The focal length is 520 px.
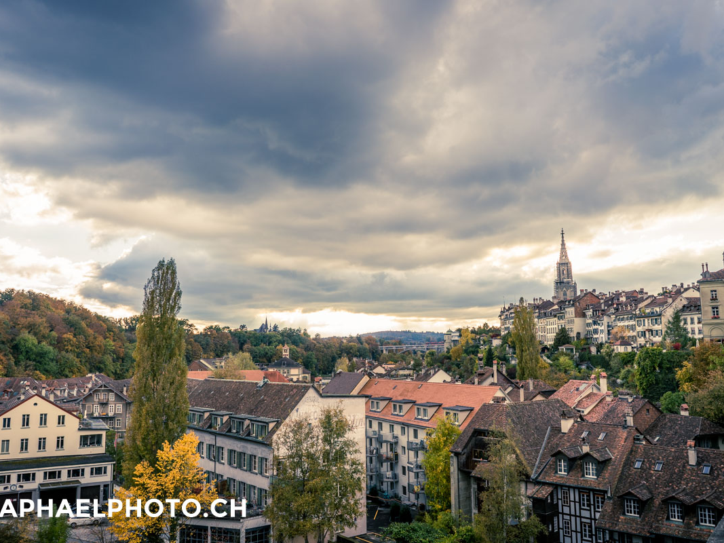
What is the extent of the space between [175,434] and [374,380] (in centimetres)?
3861

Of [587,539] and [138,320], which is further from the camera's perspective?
[138,320]

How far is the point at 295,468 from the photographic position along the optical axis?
34858 mm

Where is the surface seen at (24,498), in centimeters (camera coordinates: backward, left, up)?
(-4901, 3169, -2136)

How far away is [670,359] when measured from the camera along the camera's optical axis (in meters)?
71.4

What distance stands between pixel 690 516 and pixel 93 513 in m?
48.4

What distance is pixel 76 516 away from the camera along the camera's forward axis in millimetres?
45775

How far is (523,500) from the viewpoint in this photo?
37.0m

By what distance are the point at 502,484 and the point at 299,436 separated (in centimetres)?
1378

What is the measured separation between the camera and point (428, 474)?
4362cm

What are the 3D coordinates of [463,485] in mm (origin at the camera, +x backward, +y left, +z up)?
(-42180, -8320, -17509)

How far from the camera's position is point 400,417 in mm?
60131

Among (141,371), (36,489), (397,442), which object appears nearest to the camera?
(141,371)

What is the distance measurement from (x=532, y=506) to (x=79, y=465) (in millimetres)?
43334

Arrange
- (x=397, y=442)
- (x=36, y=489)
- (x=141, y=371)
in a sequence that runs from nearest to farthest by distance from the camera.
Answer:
1. (x=141, y=371)
2. (x=36, y=489)
3. (x=397, y=442)

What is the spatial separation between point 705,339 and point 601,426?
125 feet

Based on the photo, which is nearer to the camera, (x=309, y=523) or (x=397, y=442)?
(x=309, y=523)

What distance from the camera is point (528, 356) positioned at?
7852cm

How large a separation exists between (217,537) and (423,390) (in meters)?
30.7

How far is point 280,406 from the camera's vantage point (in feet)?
148

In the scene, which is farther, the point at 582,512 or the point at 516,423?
the point at 516,423

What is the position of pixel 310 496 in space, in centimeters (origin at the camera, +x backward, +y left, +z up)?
(-3359, 334, -1460)

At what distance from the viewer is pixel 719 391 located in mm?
44800
